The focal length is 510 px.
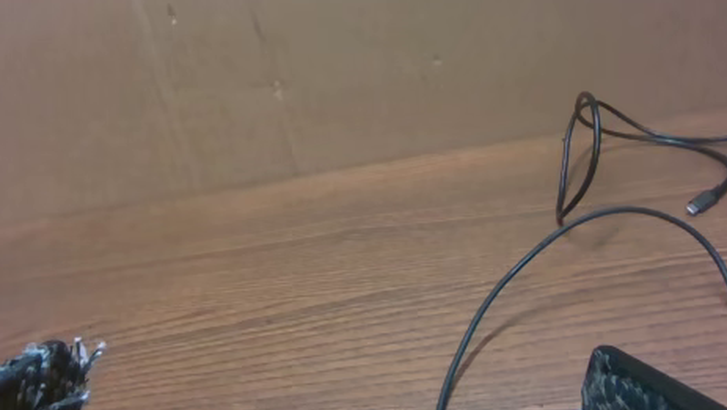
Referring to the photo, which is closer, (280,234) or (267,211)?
(280,234)

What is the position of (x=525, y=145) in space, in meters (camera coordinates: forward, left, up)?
(0.589, -0.184, 0.069)

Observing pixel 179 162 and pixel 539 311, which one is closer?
pixel 539 311

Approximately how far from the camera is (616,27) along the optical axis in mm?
544

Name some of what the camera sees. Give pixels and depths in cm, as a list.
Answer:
- brown cardboard wall (343, 43): 57.5 cm

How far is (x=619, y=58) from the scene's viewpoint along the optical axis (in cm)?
55.8

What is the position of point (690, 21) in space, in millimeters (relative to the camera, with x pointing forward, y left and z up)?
(535, -339, 191)

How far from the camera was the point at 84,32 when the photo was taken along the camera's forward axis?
593 millimetres

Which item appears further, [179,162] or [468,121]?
[179,162]

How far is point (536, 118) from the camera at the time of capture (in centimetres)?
59.6

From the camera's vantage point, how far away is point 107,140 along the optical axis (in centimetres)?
65.7

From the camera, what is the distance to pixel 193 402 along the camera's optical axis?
0.349m

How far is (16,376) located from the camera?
0.075 m

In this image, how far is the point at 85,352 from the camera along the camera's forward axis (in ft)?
1.378

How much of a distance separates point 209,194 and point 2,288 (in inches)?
10.08

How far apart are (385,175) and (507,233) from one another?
19.4 centimetres

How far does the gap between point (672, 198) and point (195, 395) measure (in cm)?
41.1

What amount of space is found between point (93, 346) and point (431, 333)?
0.286 metres
